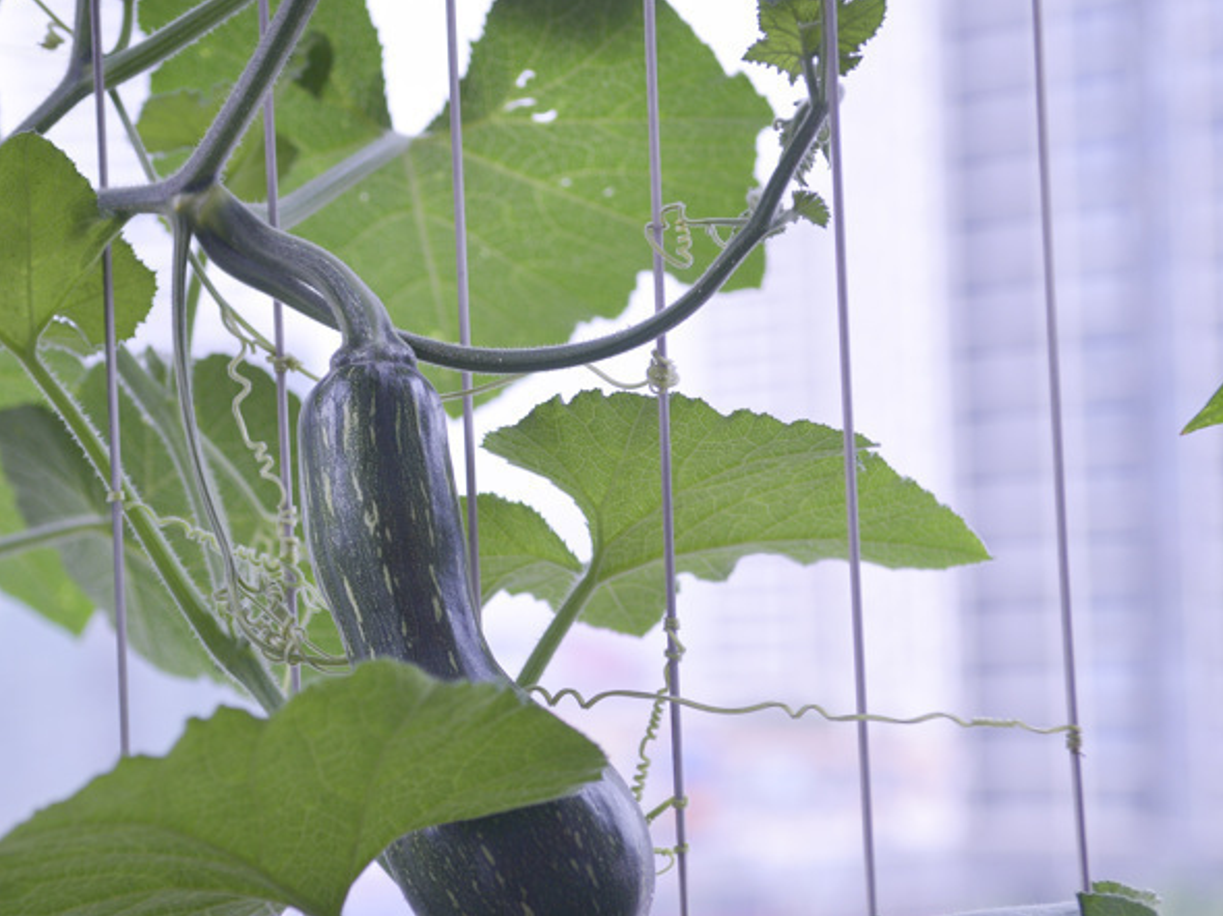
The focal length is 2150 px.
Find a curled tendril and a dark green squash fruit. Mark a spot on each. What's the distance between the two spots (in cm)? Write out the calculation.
Curled tendril: pixel (797, 711), depth ≈ 65.1 cm
Dark green squash fruit: pixel (425, 616), depth ≈ 61.9 cm
Offset in the image plane ≈ 11.7 cm
Depth offset = 65.1 - 61.9 = 3.2 cm
Total distance = sqrt(offset in the image plane^2 + depth offset^2) = sqrt(11.7^2 + 3.2^2) = 12.1 cm
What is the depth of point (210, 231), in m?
0.69
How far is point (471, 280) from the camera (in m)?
0.98
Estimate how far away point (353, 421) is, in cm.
61.3
